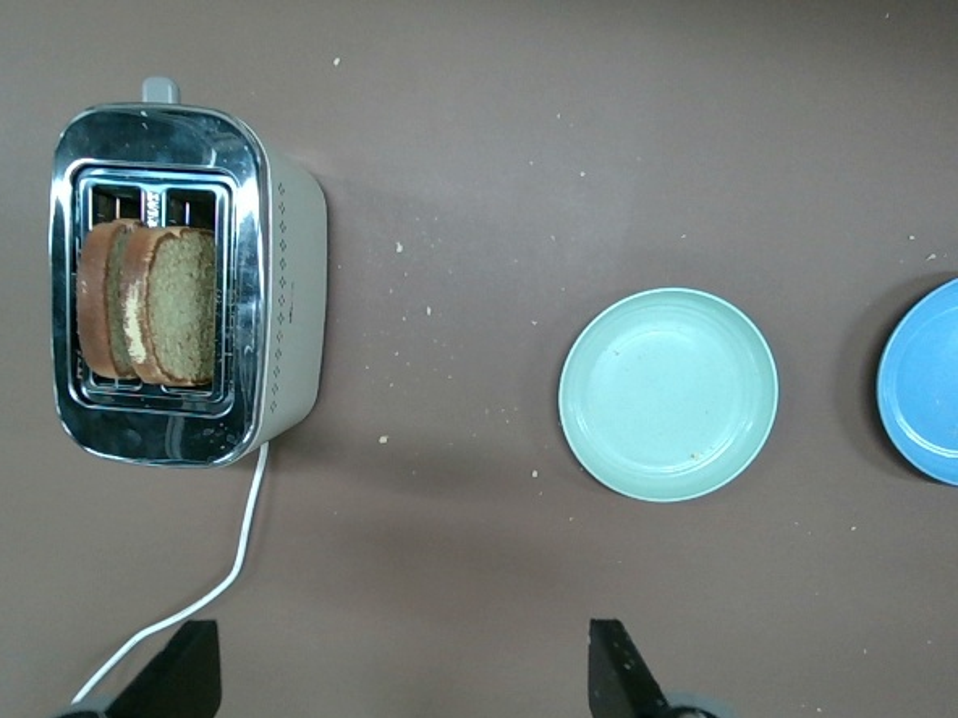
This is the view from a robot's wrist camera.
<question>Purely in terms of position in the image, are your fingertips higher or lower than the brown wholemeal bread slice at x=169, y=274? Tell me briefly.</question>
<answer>The fingertips are lower in the image.</answer>
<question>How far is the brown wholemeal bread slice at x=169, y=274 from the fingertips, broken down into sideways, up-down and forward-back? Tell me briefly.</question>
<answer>Should be 16.7 cm to the left, 11.8 cm up and 24.6 cm forward.</answer>
